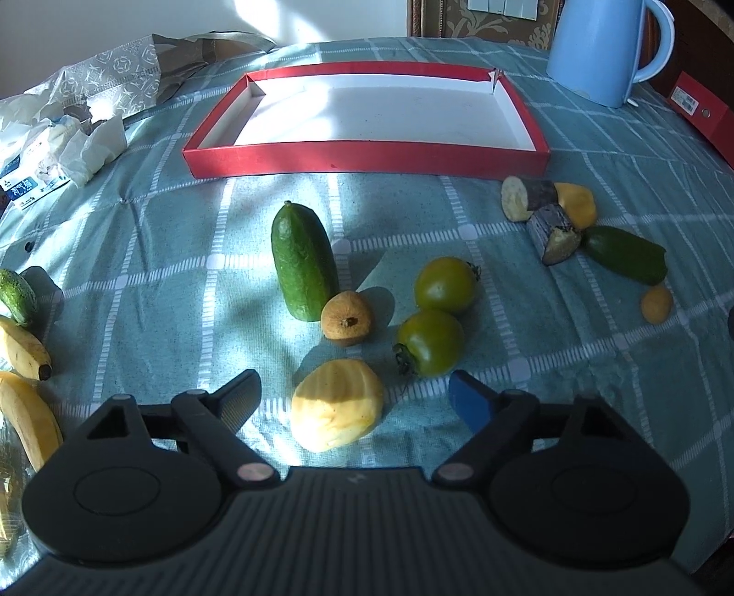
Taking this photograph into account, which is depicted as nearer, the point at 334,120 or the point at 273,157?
the point at 273,157

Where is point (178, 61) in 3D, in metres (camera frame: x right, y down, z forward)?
(-0.338, -0.439, 0.476)

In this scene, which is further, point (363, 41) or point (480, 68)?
point (363, 41)

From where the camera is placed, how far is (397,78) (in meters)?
0.35

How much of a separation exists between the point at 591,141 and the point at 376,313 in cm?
34.6

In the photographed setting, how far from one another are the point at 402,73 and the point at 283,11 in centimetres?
45.9

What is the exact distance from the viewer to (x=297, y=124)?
12.49 inches

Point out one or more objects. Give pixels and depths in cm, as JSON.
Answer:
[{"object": "yellow block", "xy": [576, 204], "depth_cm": 21.8}, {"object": "brown round fruit", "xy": [347, 317], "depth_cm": 17.5}, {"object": "table", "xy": [161, 257], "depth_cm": 23.5}]

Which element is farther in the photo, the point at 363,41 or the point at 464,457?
the point at 363,41

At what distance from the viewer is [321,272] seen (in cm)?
17.7

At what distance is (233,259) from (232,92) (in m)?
0.23

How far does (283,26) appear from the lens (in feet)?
1.91

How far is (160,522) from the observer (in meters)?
0.04

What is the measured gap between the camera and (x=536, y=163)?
9.37 inches

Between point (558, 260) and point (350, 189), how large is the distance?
0.546 feet

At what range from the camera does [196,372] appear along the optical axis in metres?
0.18

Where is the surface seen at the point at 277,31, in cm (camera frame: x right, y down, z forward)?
(-17.6, -58.4, 59.1)

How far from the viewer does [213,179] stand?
11.09 inches
